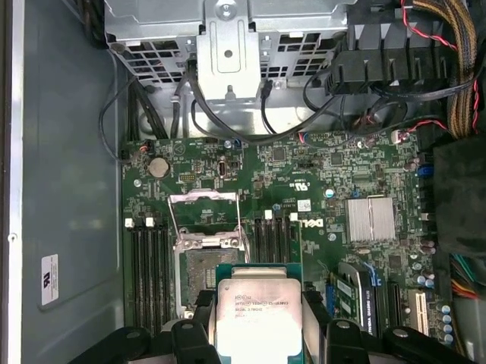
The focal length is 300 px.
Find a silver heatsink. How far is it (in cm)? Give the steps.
Position in the image: (370, 218)
Edge pixels: (347, 221), (393, 217)
Size in the image = √((393 − 347)² + (221 − 217)²) = 46 px
Physical size ≈ 4.5 cm
Depth = focal length × physical size / size in the image = 300 × 4.5 / 46 = 29.3 cm
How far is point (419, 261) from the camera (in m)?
0.30
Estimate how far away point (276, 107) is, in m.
0.33
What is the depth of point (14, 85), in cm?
16.4
